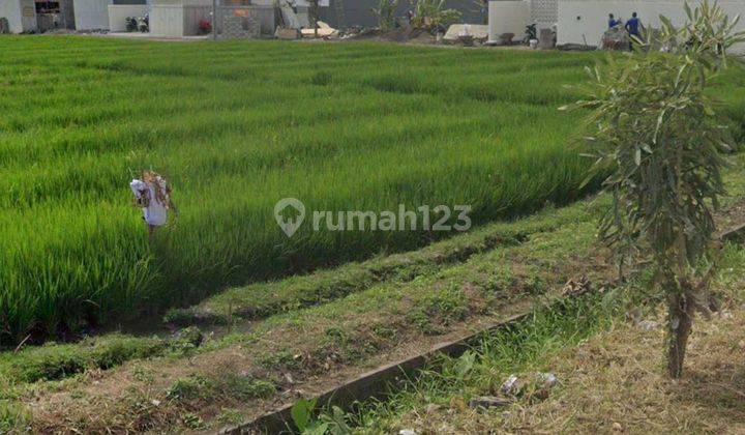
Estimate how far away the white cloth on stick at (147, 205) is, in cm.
432.8
